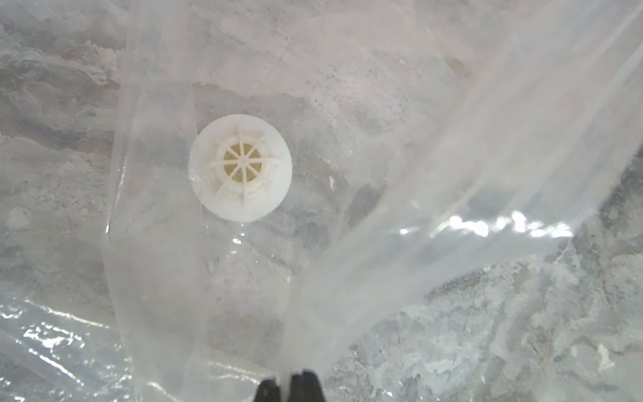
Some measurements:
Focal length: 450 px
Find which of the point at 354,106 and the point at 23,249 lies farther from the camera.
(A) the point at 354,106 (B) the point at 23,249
A
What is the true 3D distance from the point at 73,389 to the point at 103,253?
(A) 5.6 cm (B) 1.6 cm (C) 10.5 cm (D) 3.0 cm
A
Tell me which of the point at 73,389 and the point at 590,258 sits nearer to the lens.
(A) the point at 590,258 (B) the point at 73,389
B
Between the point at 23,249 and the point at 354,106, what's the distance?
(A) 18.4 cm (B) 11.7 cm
A
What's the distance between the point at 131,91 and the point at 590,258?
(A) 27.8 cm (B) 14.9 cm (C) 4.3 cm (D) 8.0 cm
A
